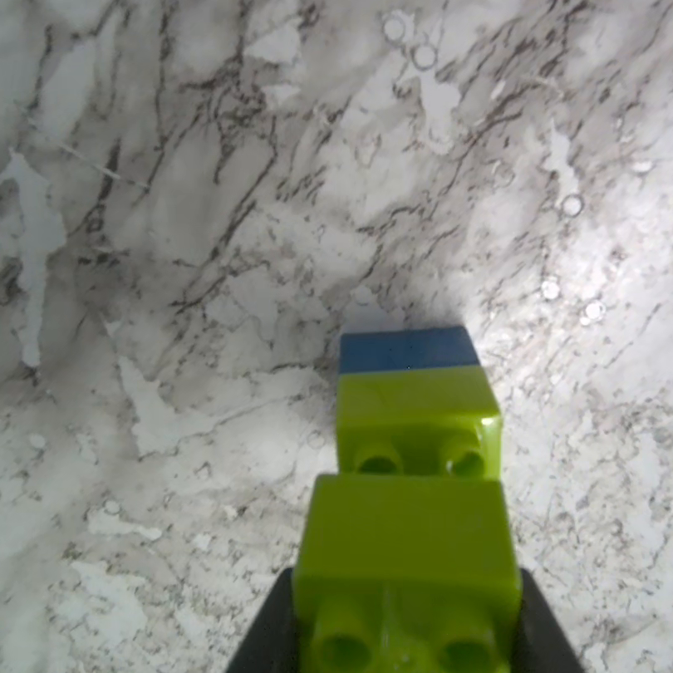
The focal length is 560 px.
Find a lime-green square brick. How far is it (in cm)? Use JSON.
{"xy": [406, 577], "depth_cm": 7.2}
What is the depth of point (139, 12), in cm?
10.9
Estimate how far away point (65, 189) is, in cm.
11.9
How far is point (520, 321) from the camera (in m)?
0.14
